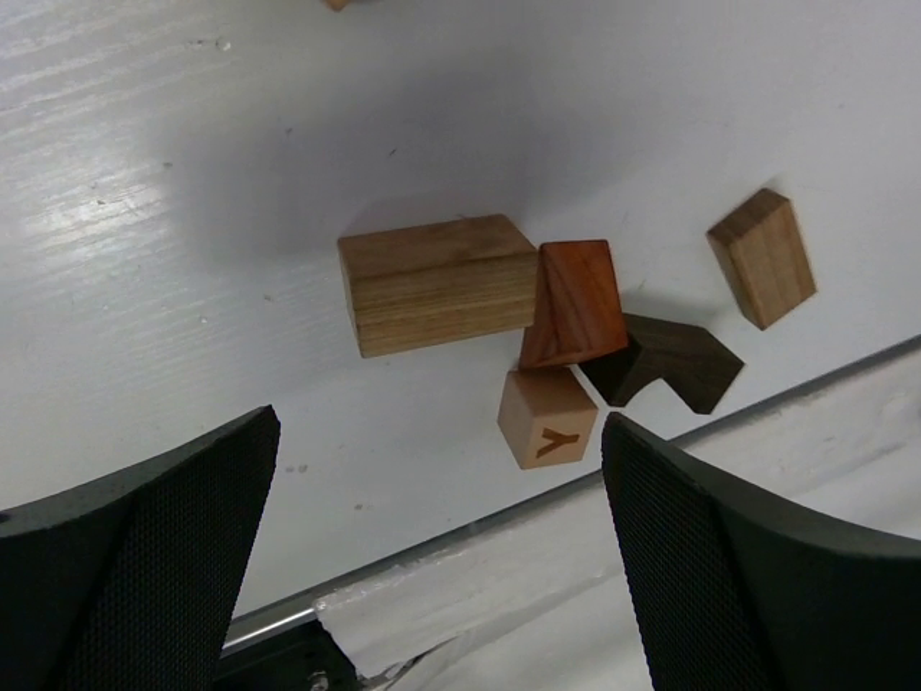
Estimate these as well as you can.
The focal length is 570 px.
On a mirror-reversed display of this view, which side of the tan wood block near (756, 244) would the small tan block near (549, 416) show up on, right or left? right
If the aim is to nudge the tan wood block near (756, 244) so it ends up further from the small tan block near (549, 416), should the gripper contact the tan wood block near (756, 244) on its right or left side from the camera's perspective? left
